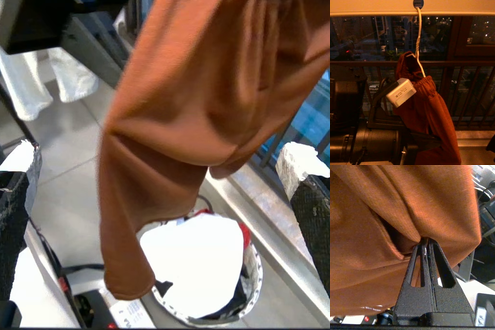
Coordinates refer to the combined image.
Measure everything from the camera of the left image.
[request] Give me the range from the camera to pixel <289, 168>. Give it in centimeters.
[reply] Maybe 11.2 centimeters.
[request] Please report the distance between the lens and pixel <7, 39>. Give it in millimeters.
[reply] 196 millimeters or so.
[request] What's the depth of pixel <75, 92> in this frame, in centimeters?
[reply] I'd say 124.5 centimeters.
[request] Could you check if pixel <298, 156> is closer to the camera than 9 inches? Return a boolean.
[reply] True
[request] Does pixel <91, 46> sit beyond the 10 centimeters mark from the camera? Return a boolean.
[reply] True
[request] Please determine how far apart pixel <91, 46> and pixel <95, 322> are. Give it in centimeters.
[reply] roughly 95.2 centimeters
